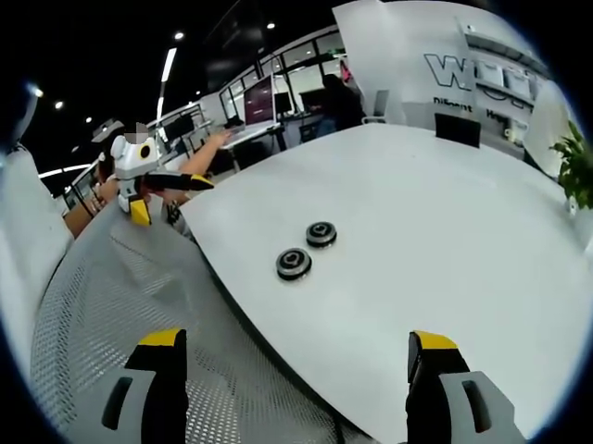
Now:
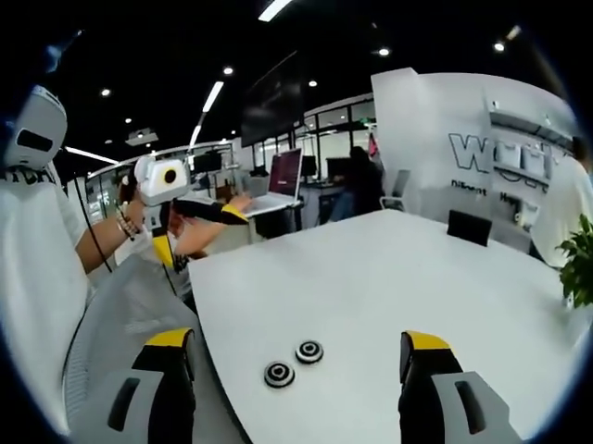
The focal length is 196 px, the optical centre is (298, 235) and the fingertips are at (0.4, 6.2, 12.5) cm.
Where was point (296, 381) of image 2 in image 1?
[312, 267]
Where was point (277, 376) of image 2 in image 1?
[291, 263]
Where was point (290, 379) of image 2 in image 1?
[306, 264]
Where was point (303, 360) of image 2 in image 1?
[316, 243]
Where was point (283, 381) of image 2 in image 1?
[298, 268]
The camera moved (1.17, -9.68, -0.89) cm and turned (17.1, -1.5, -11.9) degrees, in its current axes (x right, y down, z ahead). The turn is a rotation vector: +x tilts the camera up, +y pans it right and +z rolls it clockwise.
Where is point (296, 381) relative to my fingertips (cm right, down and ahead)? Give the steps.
Match in image 1: (312, 267)
Lens distortion: too large to triangulate
Depth ≈ 22.7 cm
Right of the camera ≈ -0.4 cm
Down from the camera ≈ 21.1 cm
Offset = (right, down, depth) − fingertips = (-0.4, 21.1, 22.7) − (0.4, 6.2, 12.5) = (-0.8, 14.9, 10.2) cm
Would the fingertips close on that exact spot? no
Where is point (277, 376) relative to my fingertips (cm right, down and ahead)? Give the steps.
Match in image 1: (291, 263)
Lens distortion: too large to triangulate
Depth ≈ 22.0 cm
Right of the camera ≈ -2.9 cm
Down from the camera ≈ 19.4 cm
Offset = (right, down, depth) − fingertips = (-2.9, 19.4, 22.0) − (0.4, 6.2, 12.5) = (-3.3, 13.2, 9.5) cm
Would the fingertips close on that exact spot? no
